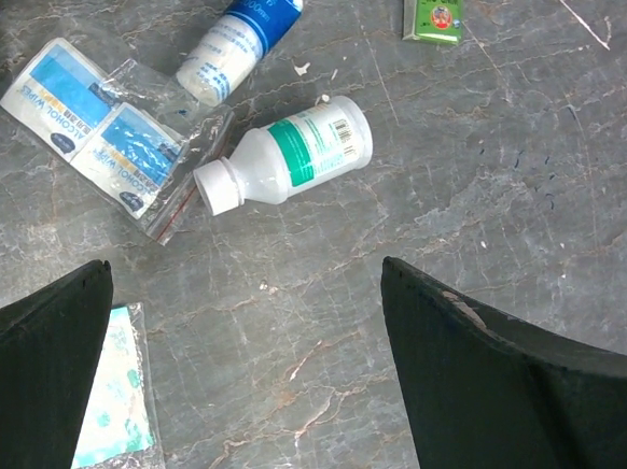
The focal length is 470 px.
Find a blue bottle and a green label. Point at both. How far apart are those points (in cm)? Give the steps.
Blue bottle: at (239, 36), depth ~ 24.4 cm
Green label: at (288, 154), depth ~ 25.3 cm
Difference across the image ~ 6.7 cm
Depth difference = 25.3 - 24.4 = 0.9 cm
Straight-line distance = sqrt(difference across the image**2 + depth difference**2) = sqrt(6.7**2 + 0.9**2) = 6.8 cm
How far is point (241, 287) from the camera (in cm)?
29.7
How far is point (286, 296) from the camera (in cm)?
30.4
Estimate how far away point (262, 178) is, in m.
0.26
